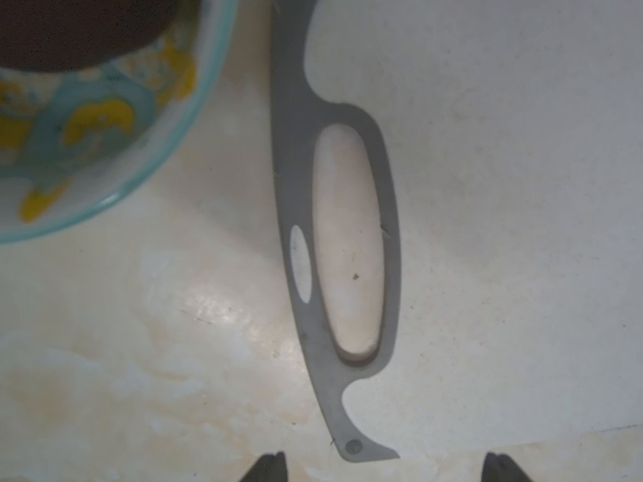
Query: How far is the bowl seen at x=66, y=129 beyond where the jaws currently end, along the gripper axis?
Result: 42 mm
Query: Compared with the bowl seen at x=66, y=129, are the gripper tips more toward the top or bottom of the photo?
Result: Bottom
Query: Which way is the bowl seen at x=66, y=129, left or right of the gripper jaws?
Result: Left
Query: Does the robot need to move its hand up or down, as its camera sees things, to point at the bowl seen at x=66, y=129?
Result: Up
